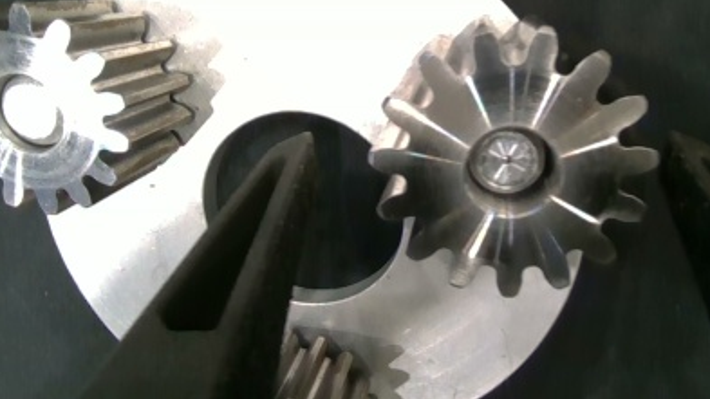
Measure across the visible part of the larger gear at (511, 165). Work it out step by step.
Physical span ≈ 4.5 cm
Edges: (485, 264), (549, 27)
Span in the image = sqrt((549 - 485)^2 + (264 - 27)^2) = 245 px
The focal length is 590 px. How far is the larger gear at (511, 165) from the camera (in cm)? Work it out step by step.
Distance = focal length * physical span / span in the image = 590 * 4.5 / 245 = 10.8 cm
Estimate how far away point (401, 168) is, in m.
0.11
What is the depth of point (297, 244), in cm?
10.3
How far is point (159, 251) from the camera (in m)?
0.15
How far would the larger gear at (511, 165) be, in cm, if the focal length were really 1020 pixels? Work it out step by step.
Distance = focal length * physical span / span in the image = 1020 * 4.5 / 245 = 18.7 cm
